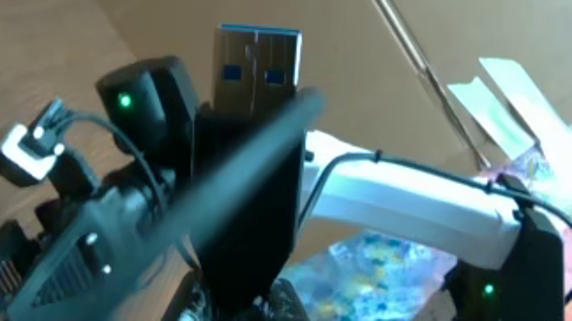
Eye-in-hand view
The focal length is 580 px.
Between point (406, 133) and point (73, 52), which is further from where the shot was taken?
=> point (406, 133)
How much farther than point (449, 307) is point (87, 69) from the camera? Use centimetres.
=> 33.5 cm
Which would the camera see as farther away: point (66, 76) or point (382, 25)?
=> point (382, 25)
depth of point (230, 18)
Use centimetres.
=> 100.6 cm
